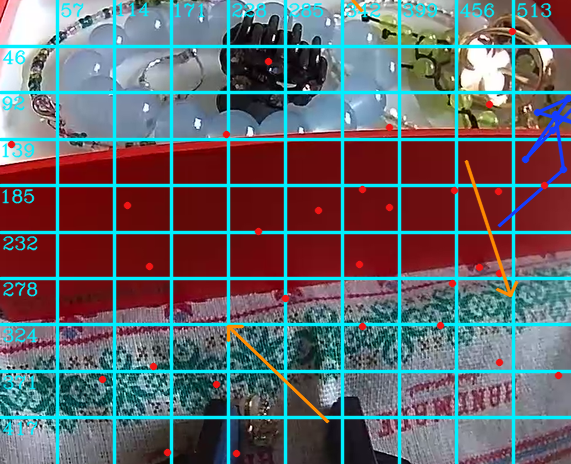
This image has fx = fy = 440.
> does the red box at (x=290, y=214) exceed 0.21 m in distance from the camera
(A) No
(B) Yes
(A)
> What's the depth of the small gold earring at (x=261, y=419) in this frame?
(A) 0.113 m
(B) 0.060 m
(A)
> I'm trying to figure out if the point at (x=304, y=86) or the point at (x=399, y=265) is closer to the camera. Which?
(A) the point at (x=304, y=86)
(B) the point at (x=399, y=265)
(A)
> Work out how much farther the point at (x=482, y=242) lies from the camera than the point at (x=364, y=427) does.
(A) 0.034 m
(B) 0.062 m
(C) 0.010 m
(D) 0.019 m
(A)
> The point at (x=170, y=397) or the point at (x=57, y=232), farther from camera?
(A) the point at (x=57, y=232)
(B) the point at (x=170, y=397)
(B)
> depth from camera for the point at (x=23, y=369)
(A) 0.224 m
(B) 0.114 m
(B)
